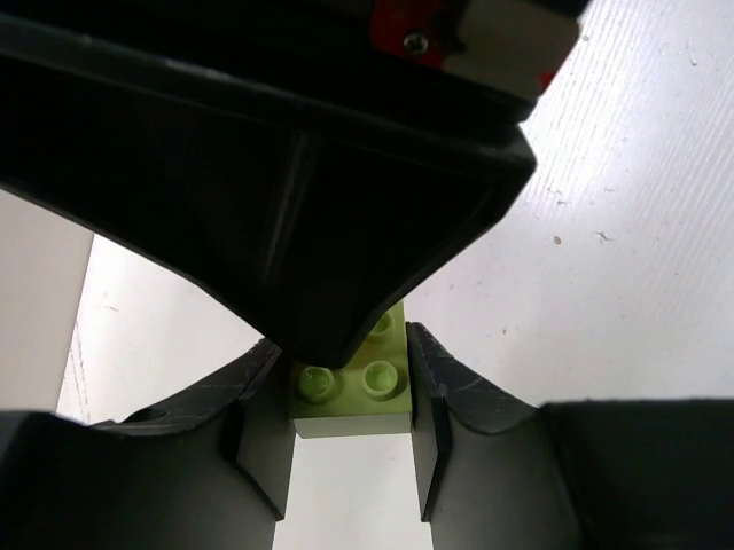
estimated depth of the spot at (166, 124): 0.062 meters
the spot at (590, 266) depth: 0.284 meters
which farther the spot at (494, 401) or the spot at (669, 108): the spot at (669, 108)
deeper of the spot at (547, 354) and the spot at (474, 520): the spot at (547, 354)
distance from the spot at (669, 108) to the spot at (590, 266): 0.102 meters
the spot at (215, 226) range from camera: 0.075 meters
